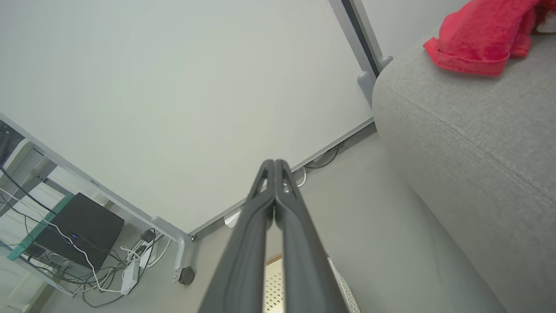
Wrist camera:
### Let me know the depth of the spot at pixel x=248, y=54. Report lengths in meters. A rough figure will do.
Estimated at 0.58 m.

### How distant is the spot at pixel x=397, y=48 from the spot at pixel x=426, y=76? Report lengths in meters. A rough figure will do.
They're about 0.42 m apart.

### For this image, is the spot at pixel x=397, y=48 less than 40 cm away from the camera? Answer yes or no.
No

